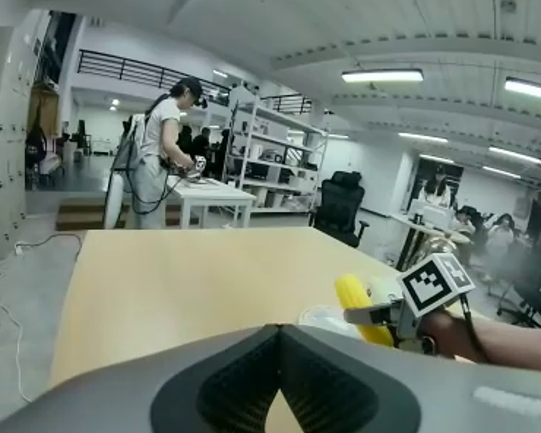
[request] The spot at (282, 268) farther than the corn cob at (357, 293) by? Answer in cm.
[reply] 28.8
